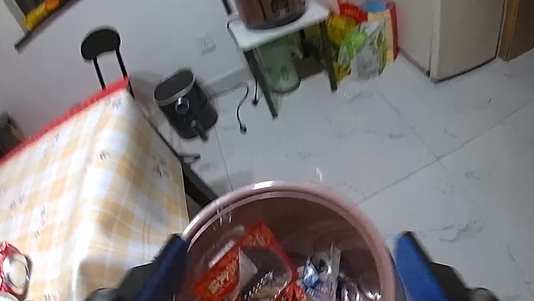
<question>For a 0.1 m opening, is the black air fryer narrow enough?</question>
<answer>No.</answer>
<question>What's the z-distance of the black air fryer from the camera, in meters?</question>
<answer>1.364</answer>
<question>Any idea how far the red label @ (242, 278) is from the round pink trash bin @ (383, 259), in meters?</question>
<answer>0.189</answer>
